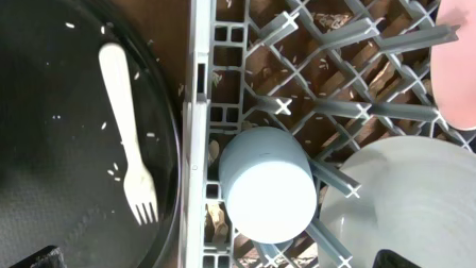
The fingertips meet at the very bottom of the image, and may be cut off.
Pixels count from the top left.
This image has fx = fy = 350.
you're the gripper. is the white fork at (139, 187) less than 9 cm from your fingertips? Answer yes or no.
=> No.
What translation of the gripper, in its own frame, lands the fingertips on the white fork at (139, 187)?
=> 6.7 cm to the left; 9.5 cm down; 18.9 cm forward.
